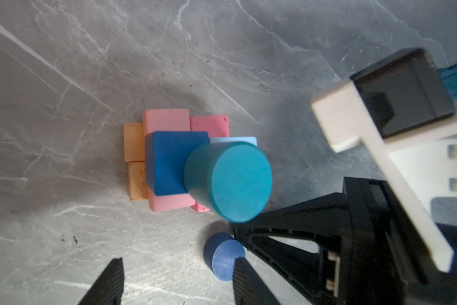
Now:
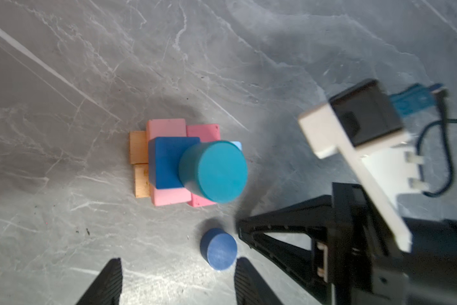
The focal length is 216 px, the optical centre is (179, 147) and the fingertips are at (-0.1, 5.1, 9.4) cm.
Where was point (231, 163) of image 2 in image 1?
[253, 169]
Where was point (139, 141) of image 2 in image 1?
[134, 135]
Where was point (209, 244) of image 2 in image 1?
[214, 252]
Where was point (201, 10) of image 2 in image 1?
out of view
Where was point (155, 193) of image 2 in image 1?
[153, 199]
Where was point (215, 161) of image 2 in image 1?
[232, 167]
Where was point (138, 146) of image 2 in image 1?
[133, 141]
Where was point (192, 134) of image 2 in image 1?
[197, 128]
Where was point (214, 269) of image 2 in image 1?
[219, 278]
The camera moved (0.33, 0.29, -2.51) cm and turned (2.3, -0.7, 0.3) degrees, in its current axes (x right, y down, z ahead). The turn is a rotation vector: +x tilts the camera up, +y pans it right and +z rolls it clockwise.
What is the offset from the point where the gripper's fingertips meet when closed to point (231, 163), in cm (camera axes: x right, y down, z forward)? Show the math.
Match in image 1: (253, 169)
Lens distortion: small
Without the rotation = (253, 169) rotated by (-2.3, 0.7, -0.3) degrees = (256, 178)
Shift in x = 256 − 231 = 25 px
Pixels from centre = 256 − 179 = 77 px
Depth = (focal length × move right − pixels from centre × move ahead) / shift = (216 × 0.33 − 77 × (-2.51)) / 25 = (71.28 − (-193.27)) / 25 = 264.55 / 25 = 10.6 cm
Right of the camera = (x − centre x) × depth / focal length = (231 − 179) × 10.6 / 216 = 2.6 cm
Down from the camera = (y − centre y) × depth / focal length = (163 − 147) × 10.6 / 216 = 0.8 cm
Offset = (right, down, depth) − fingertips = (2.6, 0.8, 10.6) − (-0.1, 5.1, 9.4) = (2.7, -4.3, 1.2) cm
Between the fingers? no
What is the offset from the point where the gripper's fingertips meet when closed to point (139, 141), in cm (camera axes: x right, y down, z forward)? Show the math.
Match in image 1: (134, 135)
Lens distortion: small
Without the rotation = (134, 135) rotated by (-2.3, 0.7, -0.3) degrees = (137, 144)
Shift in y = 144 − 141 = 3 px, too small to triangulate
Depth ≈ 17.2 cm
Right of the camera = (x − centre x) × depth / focal length = (139 − 179) × 17.2 / 216 = -3.2 cm
Down from the camera = (y − centre y) × depth / focal length = (141 − 147) × 17.2 / 216 = -0.5 cm
Offset = (right, down, depth) − fingertips = (-3.2, -0.5, 17.2) − (-0.1, 5.1, 9.4) = (-3.1, -5.6, 7.8) cm
Between the fingers? no
